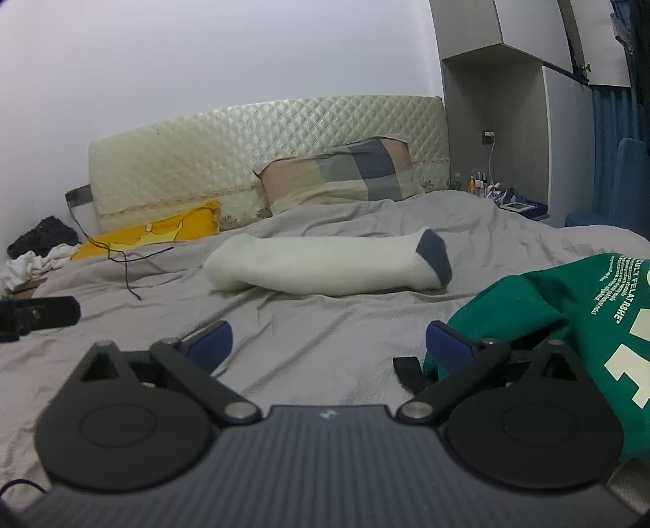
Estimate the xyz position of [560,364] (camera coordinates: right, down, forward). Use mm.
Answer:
(69, 34, 67)

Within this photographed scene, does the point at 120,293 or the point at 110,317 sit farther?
the point at 120,293

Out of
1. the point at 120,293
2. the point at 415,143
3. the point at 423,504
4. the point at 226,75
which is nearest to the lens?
the point at 423,504

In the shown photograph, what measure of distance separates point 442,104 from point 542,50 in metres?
0.702

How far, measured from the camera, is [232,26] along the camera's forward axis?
3.531 ft

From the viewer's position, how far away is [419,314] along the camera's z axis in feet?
1.524

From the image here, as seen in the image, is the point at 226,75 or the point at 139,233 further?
the point at 226,75

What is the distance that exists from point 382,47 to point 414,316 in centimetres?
147.2

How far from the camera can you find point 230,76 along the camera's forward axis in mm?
1160

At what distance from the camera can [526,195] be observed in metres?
1.470

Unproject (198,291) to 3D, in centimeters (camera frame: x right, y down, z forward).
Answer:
(-30.9, 9.1, 64.3)

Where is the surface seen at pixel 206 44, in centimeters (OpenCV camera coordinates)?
(-59.3, -97.4, 107.3)

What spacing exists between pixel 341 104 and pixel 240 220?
69.9cm

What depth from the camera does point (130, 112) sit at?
1.062 metres

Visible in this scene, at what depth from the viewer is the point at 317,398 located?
327 millimetres

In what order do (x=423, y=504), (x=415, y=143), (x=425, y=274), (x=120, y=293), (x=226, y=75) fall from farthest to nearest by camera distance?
(x=415, y=143) > (x=226, y=75) > (x=120, y=293) > (x=425, y=274) > (x=423, y=504)

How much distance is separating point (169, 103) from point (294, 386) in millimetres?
1343

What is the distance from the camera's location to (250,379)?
14.38 inches

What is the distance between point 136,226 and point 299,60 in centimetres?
106.6

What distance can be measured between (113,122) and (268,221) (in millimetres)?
991

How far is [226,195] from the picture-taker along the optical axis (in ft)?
4.051

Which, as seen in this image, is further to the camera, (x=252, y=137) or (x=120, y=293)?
(x=252, y=137)

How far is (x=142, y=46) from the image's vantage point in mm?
965
